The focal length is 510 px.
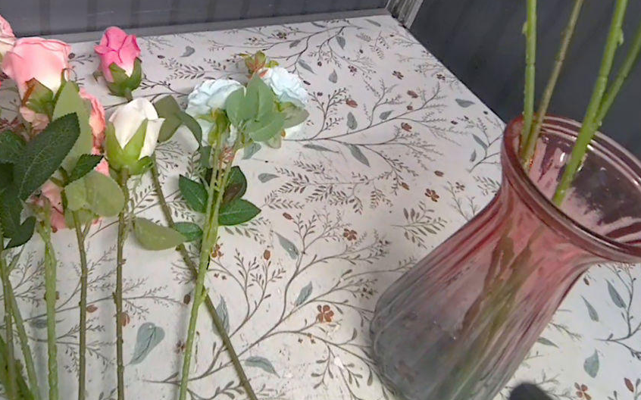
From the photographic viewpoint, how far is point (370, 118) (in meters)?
0.65

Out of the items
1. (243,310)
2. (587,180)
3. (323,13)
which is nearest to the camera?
(587,180)

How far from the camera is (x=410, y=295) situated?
1.290 ft

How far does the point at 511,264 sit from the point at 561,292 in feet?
0.13

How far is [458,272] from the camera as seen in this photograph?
35.4 centimetres

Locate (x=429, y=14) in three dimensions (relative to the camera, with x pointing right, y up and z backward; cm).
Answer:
(18.6, 30.3, -87.9)

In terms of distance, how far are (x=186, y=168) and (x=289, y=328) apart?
0.580ft

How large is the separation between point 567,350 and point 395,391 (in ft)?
0.62

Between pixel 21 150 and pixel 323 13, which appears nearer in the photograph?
pixel 21 150

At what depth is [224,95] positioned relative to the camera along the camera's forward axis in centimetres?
49.7

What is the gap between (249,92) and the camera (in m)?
0.51

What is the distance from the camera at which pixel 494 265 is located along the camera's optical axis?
1.094 ft

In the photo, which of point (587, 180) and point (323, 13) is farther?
point (323, 13)

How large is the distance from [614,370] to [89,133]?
0.51m

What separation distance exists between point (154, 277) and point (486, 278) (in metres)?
0.25

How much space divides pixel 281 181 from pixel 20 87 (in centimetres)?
26.1

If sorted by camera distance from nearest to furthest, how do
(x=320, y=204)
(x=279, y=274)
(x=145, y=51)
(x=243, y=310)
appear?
(x=243, y=310) → (x=279, y=274) → (x=320, y=204) → (x=145, y=51)

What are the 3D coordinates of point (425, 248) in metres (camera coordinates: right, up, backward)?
(0.101, -0.042, -0.542)

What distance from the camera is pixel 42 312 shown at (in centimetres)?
36.8

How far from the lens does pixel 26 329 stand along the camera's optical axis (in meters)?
0.36

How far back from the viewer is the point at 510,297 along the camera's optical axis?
33.8 cm

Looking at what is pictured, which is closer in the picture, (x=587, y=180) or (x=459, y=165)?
(x=587, y=180)

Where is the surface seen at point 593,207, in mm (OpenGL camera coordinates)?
(166, -1, -346)
